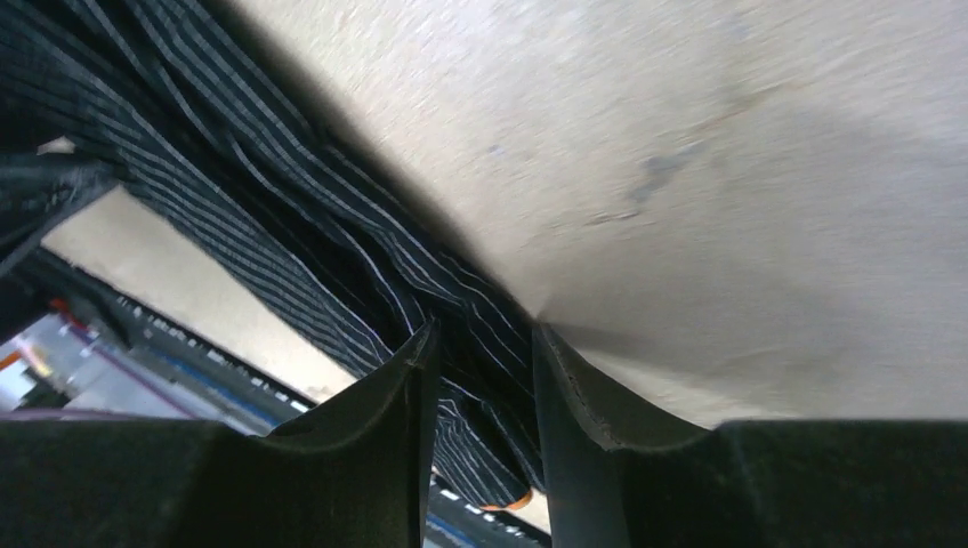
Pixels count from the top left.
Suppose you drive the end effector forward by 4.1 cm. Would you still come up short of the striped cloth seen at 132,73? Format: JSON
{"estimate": true}
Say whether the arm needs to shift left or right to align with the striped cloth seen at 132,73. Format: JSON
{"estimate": "left"}
